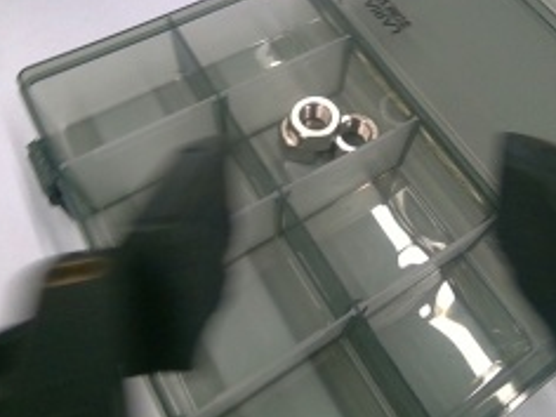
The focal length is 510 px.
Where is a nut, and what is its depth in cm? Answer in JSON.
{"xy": [307, 130], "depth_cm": 21.7}
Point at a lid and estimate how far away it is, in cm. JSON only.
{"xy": [502, 62], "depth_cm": 27.1}
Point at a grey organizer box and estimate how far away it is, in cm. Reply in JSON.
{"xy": [373, 326], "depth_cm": 20.1}
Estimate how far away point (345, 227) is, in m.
0.221
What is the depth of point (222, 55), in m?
0.263
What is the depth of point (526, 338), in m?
0.203
